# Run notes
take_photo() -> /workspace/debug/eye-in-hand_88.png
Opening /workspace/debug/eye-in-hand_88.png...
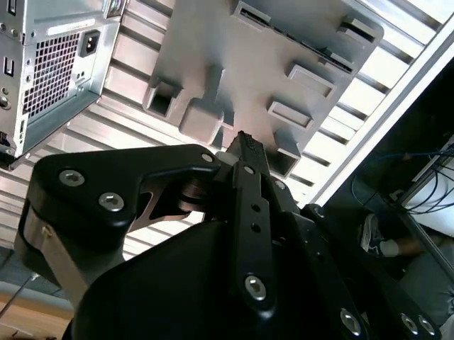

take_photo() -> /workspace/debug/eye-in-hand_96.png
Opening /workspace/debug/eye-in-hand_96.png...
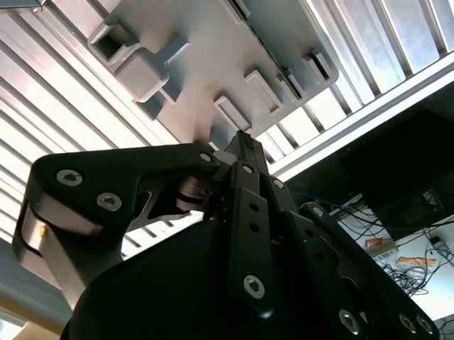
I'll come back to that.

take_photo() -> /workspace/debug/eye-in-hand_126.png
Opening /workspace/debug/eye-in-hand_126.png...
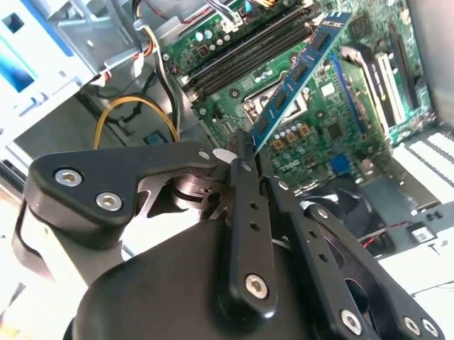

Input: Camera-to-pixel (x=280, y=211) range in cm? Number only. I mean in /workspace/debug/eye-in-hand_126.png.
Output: 10.8
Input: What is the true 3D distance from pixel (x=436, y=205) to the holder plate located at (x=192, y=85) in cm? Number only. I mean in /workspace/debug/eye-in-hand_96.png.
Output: 107.0
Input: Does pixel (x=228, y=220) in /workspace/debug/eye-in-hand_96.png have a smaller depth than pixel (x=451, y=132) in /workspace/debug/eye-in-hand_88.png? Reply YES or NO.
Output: YES
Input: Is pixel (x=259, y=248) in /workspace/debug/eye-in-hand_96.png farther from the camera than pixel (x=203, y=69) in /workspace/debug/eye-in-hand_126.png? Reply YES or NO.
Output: NO
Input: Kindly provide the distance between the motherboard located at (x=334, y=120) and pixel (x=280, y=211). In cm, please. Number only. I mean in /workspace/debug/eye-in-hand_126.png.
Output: 26.9
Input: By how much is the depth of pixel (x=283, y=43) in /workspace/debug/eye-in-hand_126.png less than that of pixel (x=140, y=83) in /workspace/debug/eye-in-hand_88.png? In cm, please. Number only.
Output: 5.3
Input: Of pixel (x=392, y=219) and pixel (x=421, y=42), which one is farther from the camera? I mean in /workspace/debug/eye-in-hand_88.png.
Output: pixel (x=392, y=219)
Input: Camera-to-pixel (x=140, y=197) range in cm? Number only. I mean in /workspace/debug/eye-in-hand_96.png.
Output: 10.1
